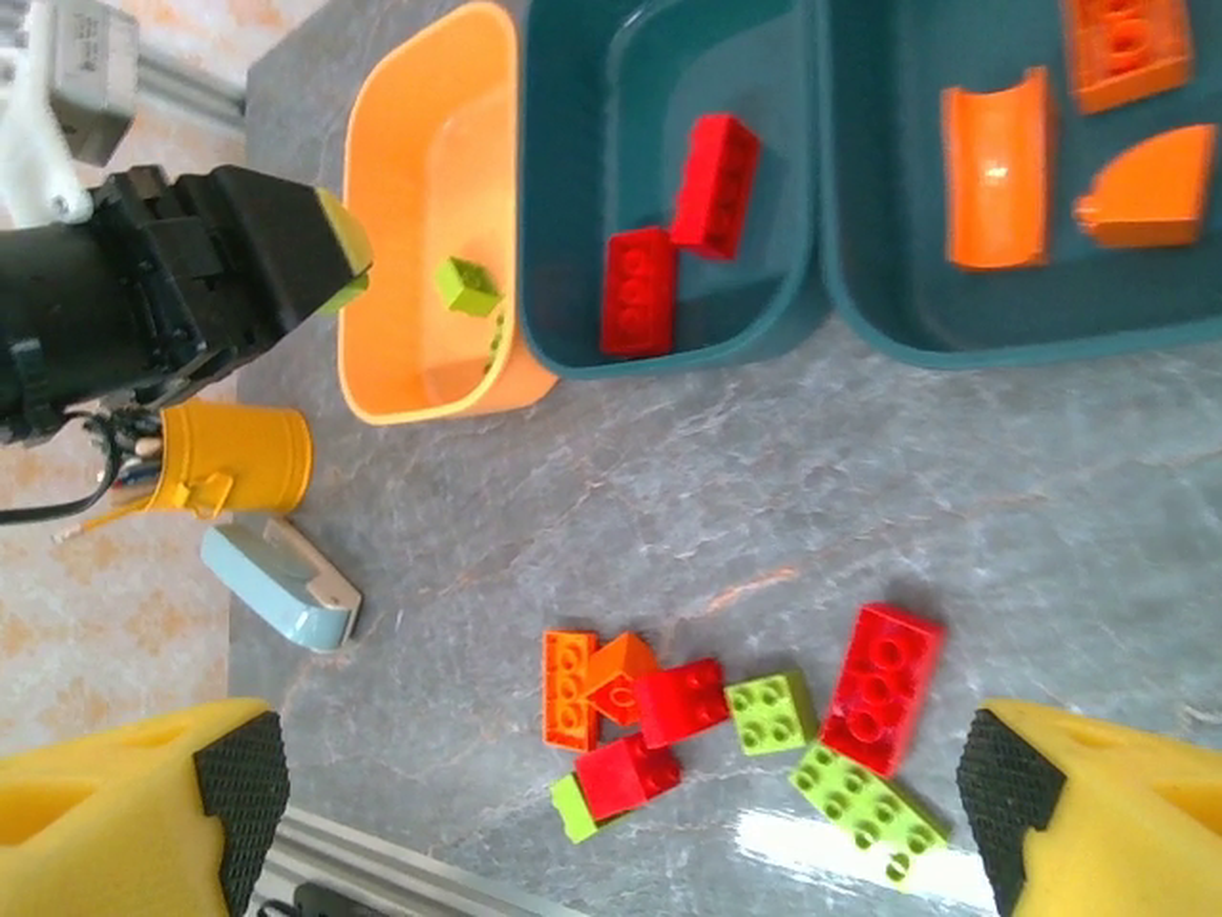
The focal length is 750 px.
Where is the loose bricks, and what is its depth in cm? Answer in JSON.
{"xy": [883, 677], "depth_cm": 30.4}
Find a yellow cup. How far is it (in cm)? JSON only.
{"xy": [235, 461], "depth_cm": 57.3}
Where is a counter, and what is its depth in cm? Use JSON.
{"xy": [1070, 497], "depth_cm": 28.8}
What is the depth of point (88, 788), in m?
0.068
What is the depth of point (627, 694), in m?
0.392
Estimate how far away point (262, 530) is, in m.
0.623
